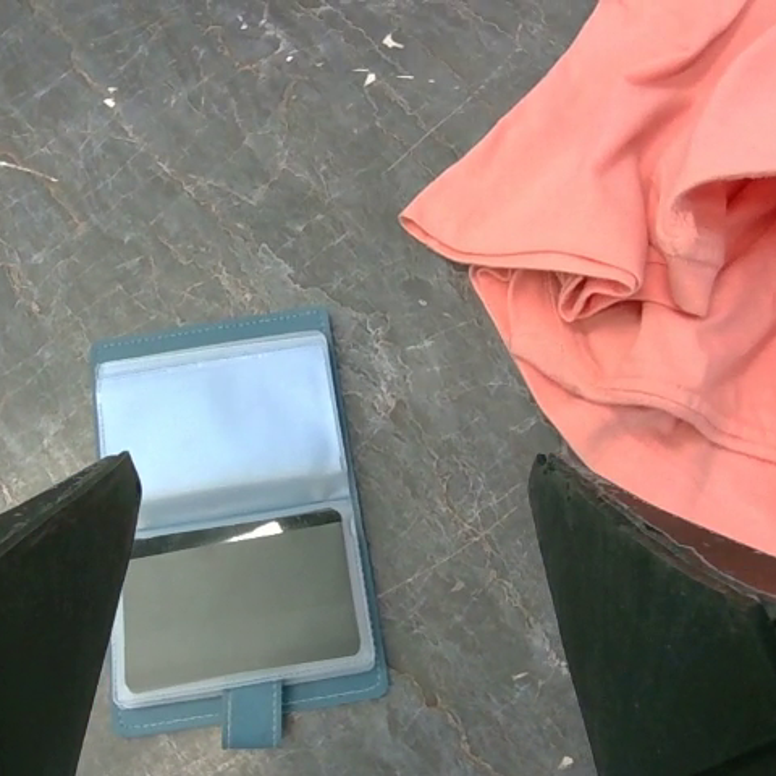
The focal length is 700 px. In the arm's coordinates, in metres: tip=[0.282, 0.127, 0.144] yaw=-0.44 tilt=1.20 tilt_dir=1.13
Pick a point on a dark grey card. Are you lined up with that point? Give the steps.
Dark grey card: at (244, 607)
Where the gripper would land if it went straight down: (333, 535)
Offset right in the picture: about -0.032 m
Offset up in the picture: about -0.027 m
Picture right, in the arm's axes = (cos(yaw), sin(yaw)) = (cos(-0.44), sin(-0.44)) = (0.905, -0.426)
Picture up, in the arm's axes = (-sin(yaw), cos(yaw)) = (0.426, 0.905)
Move = offset right * picture right + offset up * picture up = -0.032 * (0.905, -0.426) + (-0.027) * (0.426, 0.905) = (-0.040, -0.011) m
Goal = tip + move = (0.282, 0.127) + (-0.040, -0.011) = (0.242, 0.116) m
Distance to move = sqrt((-0.040)^2 + (-0.011)^2) = 0.041 m
Lined up (within 0.02 m)? 0.041 >= 0.02, so no
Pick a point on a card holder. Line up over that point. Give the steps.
Card holder: at (225, 424)
Where the gripper would land if it went straight down: (333, 535)
Offset right in the picture: about -0.043 m
Offset up in the picture: about 0.043 m
Picture right, in the arm's axes = (cos(yaw), sin(yaw)) = (cos(-0.44), sin(-0.44)) = (0.905, -0.426)
Picture up, in the arm's axes = (-sin(yaw), cos(yaw)) = (0.426, 0.905)
Move = offset right * picture right + offset up * picture up = -0.043 * (0.905, -0.426) + 0.043 * (0.426, 0.905) = (-0.021, 0.057) m
Goal = tip + move = (0.282, 0.127) + (-0.021, 0.057) = (0.261, 0.184) m
Distance to move = sqrt((-0.021)^2 + 0.057^2) = 0.061 m
Lined up to begin with (within 0.02 m)? 0.061 >= 0.02, so no
